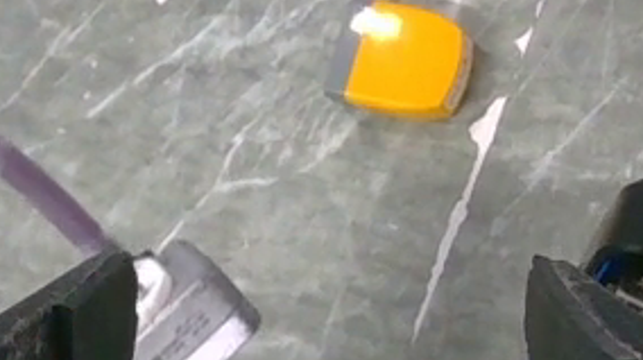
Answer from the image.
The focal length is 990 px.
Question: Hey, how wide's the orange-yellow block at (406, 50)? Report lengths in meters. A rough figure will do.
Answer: Close to 0.05 meters.

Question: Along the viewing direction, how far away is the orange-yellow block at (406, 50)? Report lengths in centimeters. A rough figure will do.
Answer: 38 centimeters from the camera.

